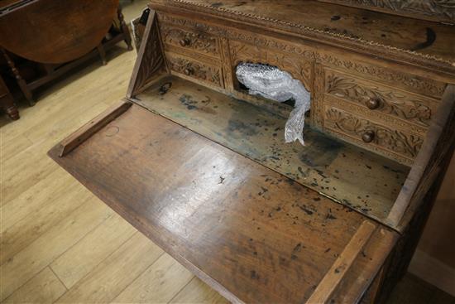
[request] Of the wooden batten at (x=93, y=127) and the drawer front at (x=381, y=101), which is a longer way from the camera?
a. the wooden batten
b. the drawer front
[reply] a. the wooden batten
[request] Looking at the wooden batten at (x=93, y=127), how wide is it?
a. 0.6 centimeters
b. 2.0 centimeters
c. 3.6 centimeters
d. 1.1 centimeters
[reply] c. 3.6 centimeters
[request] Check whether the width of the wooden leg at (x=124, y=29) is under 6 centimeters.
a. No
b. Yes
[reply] b. Yes
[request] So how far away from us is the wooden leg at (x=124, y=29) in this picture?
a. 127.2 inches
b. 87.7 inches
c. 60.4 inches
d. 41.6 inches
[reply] a. 127.2 inches
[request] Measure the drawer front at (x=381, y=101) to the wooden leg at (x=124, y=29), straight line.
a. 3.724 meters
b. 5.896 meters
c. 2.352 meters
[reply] c. 2.352 meters
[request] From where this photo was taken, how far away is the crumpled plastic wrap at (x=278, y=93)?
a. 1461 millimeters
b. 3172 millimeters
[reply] a. 1461 millimeters
